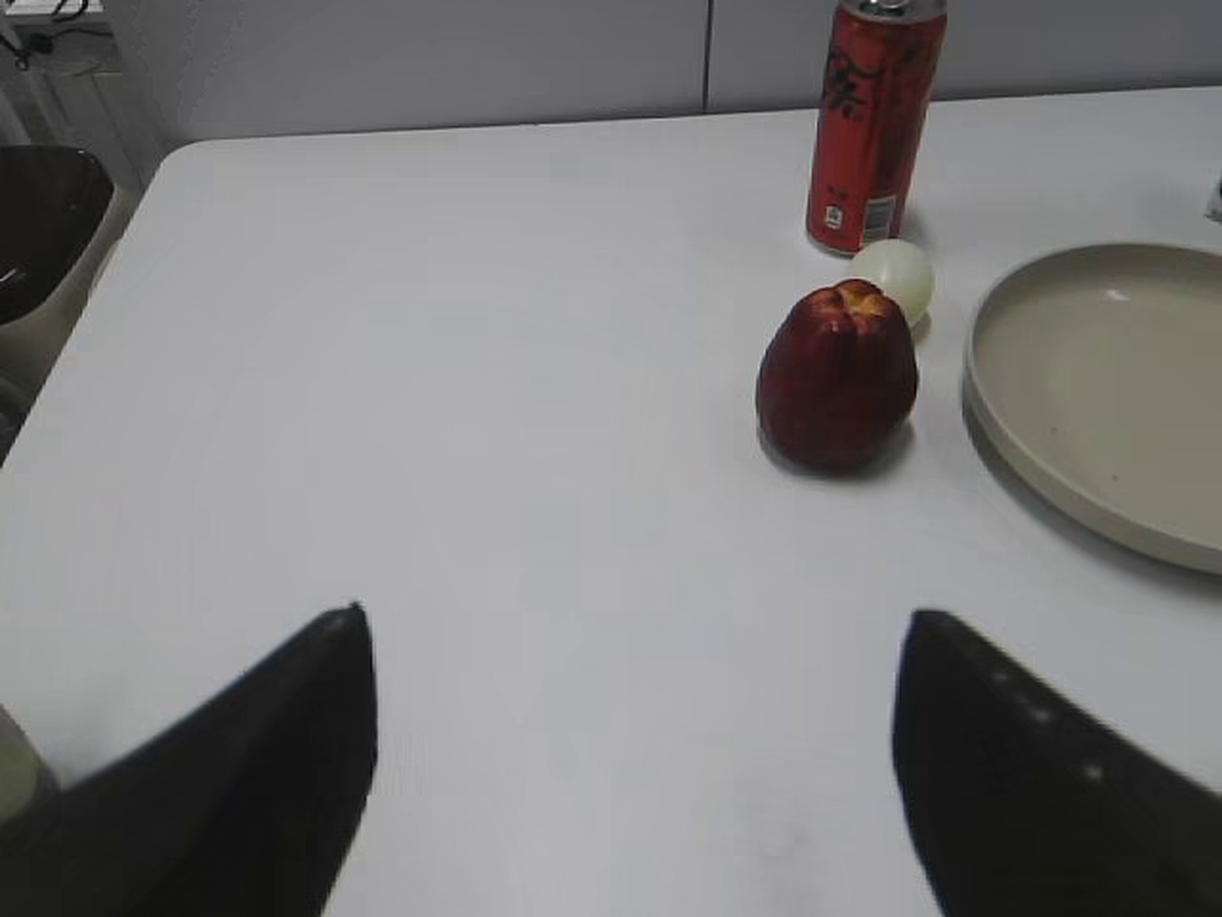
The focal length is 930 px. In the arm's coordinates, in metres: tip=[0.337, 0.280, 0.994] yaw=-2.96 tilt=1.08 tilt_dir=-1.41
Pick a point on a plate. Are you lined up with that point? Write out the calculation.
Plate: pixel (1070, 442)
Where the gripper would land if lowered vertically: below the image
Error right in the image ≈ 0.225 m
Error up in the image ≈ 0.249 m
Image right, in the arm's axes = (cos(yaw), sin(yaw)) = (cos(-2.96), sin(-2.96)) = (-0.984, -0.181)
Image up, in the arm's axes = (-sin(yaw), cos(yaw)) = (0.181, -0.984)
Move = error right × image right + error up × image up = 0.225 × (-0.984, -0.181) + 0.249 × (0.181, -0.984) = (-0.176, -0.286) m
Goal = tip + move = (0.337, 0.280) + (-0.176, -0.286) = (0.161, -0.006) m
Length of the move = √((-0.176)² + (-0.286)²) = 0.336 m
Lined up (within 0.02 m)? 0.336 ≥ 0.02, so no
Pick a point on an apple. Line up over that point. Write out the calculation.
Apple: pixel (839, 375)
Where the gripper would land if lowered vertically: below the image
Error right in the image ≈ 0.101 m
Error up in the image ≈ 0.242 m
Image right, in the arm's axes = (cos(yaw), sin(yaw)) = (cos(-2.96), sin(-2.96)) = (-0.984, -0.181)
Image up, in the arm's axes = (-sin(yaw), cos(yaw)) = (0.181, -0.984)
Move = error right × image right + error up × image up = 0.101 × (-0.984, -0.181) + 0.242 × (0.181, -0.984) = (-0.056, -0.256) m
Goal = tip + move = (0.337, 0.280) + (-0.056, -0.256) = (0.281, 0.024) m
Length of the move = √((-0.056)² + (-0.256)²) = 0.262 m
Lined up before the move (within 0.02 m)? 0.262 ≥ 0.02, so no
